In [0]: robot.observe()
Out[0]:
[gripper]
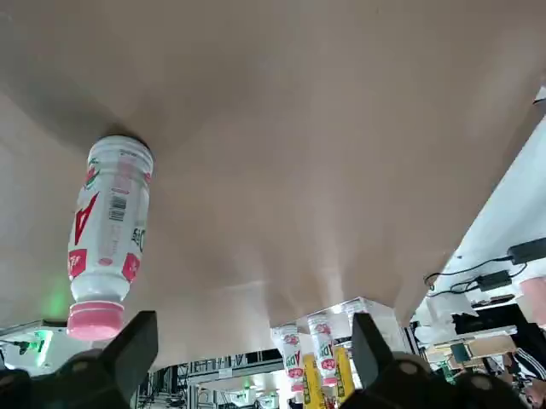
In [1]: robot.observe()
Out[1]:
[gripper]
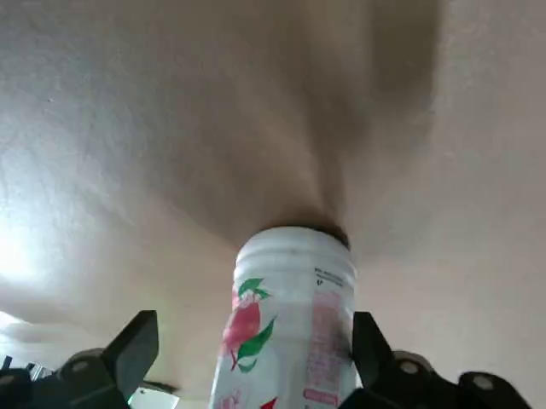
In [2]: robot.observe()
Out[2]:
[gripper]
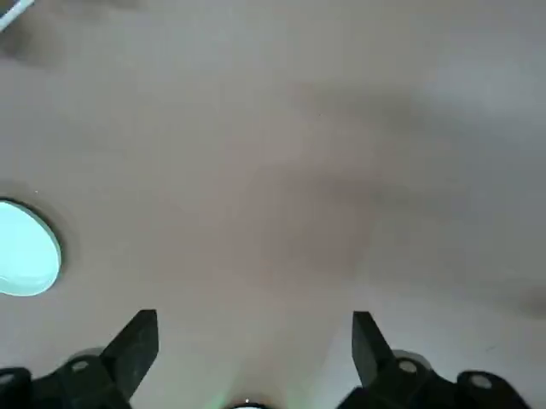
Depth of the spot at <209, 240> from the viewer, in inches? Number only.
21.3
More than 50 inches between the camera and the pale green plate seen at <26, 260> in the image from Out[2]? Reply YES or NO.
NO
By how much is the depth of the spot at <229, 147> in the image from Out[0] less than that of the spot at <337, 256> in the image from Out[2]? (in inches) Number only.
5.8
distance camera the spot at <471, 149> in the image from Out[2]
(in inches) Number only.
18.0
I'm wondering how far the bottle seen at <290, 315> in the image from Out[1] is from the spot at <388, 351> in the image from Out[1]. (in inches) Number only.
1.6
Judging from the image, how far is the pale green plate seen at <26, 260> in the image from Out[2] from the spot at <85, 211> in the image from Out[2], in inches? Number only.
6.3
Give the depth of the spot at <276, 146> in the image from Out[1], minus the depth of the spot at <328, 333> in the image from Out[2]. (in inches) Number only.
-18.5
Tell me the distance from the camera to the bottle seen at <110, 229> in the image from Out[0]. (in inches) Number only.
11.5
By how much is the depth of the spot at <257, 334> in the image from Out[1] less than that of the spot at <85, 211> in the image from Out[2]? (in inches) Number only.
16.0
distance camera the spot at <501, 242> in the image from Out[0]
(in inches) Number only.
30.1
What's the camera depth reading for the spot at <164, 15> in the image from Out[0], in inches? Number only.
10.3
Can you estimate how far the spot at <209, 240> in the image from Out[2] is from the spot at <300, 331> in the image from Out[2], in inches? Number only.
9.4
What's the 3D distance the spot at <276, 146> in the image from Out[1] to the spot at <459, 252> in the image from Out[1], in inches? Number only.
4.6
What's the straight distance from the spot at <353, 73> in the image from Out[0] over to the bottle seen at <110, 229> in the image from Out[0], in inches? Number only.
10.8
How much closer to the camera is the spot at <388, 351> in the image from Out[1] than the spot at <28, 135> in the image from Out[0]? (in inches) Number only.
9.2
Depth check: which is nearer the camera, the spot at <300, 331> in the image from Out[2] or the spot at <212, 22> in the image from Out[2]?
spot at <212, 22> in the image from Out[2]
